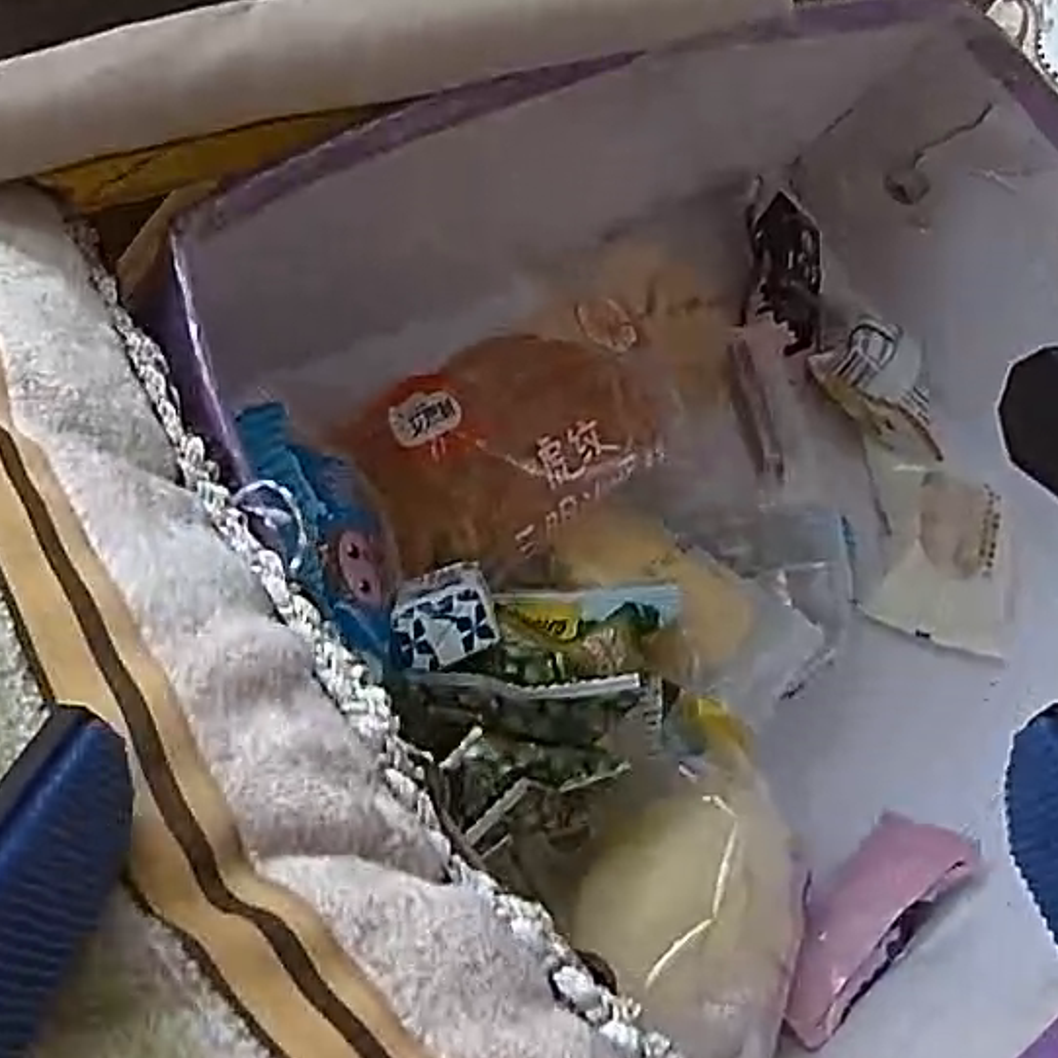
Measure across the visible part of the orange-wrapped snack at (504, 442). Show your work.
Physical size ~ 5.3 cm
Edges: (456, 354), (550, 527)
Size in pixels = sqrt((550 - 456)**2 + (527 - 354)**2) = 197 px
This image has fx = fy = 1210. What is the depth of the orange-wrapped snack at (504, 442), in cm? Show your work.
Depth = focal length * physical size / size in pixels = 1210 * 5.3 / 197 = 32.6 cm
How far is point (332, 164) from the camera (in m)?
0.249
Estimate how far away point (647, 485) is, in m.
0.349
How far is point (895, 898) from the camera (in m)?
0.320
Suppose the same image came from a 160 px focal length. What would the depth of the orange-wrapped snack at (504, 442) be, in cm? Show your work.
Depth = focal length * physical size / size in pixels = 160 * 5.3 / 197 = 4.3 cm
